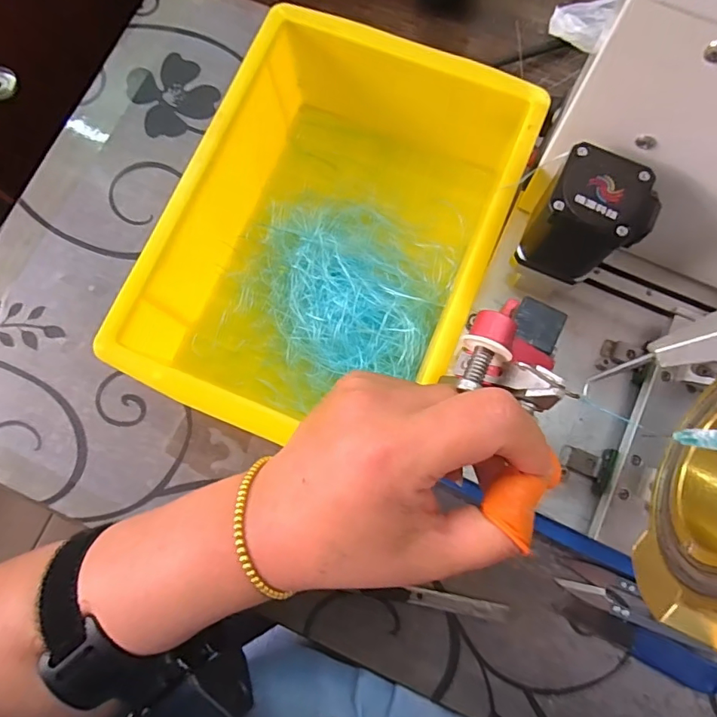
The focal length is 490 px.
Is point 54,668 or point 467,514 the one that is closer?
point 467,514

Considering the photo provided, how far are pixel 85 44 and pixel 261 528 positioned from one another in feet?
1.733

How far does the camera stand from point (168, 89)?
14.91 inches

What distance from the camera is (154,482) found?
0.316 meters

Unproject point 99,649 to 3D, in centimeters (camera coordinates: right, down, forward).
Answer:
(-11.2, 12.6, 21.2)

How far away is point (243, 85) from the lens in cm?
29.2

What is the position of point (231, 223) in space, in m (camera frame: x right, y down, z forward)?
(-0.085, -0.090, 0.328)

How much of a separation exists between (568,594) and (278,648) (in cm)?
19.6

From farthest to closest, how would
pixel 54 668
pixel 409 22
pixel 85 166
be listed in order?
pixel 409 22, pixel 85 166, pixel 54 668

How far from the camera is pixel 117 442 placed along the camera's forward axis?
320mm

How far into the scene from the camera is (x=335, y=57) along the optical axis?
0.326 metres

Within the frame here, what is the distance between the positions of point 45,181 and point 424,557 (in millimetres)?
376

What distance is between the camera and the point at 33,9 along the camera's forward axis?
1.375 feet

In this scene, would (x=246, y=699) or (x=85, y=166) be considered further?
(x=85, y=166)

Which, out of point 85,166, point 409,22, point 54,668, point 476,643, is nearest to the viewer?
point 54,668

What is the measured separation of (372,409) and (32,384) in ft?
0.891

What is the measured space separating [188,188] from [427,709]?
0.329 m

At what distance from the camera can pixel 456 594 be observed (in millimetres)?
298

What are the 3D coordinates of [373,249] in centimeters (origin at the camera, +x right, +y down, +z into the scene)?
(1.0, -7.3, 32.7)

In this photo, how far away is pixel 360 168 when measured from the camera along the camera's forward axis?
361 mm

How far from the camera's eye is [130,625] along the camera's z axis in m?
0.207

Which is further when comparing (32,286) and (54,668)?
(32,286)
